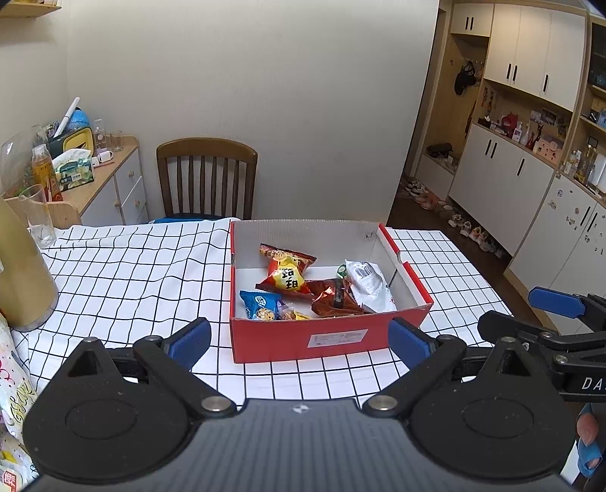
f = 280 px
(1) Which sits closer to the camera, the spot at pixel (192,387) or the white pack at (369,284), in this frame?
Solution: The spot at pixel (192,387) sits closer.
(2) How do the chair at (207,178) and the blue pack at (260,305) compare, which is closer to the camera?
Solution: The blue pack.
(3) I need the actual distance from the chair at (207,178) to the checked desk at (133,273), not the on-screen one. Report lengths in centimetres.
Solution: Close to 79.6 cm.
(4) Quick one: depth of the checked desk at (133,273)? Report lengths in centimetres.
Solution: Looks like 47.8 cm.
(5) The spot at pixel (470,114) vs the orange pack at (287,274): is the first one nearer the camera? (Y/N)
Solution: N.
(6) If you stretched a string from the spot at pixel (366,87) straight to the white pack at (369,284), how long would it be? Report lengths in centimetres.
Solution: 100.8 cm or so.
(7) Estimate the distance that separates the orange pack at (287,274) and the blue pack at (260,305). Report lengths in centimetres.
Solution: My estimate is 6.8 cm.
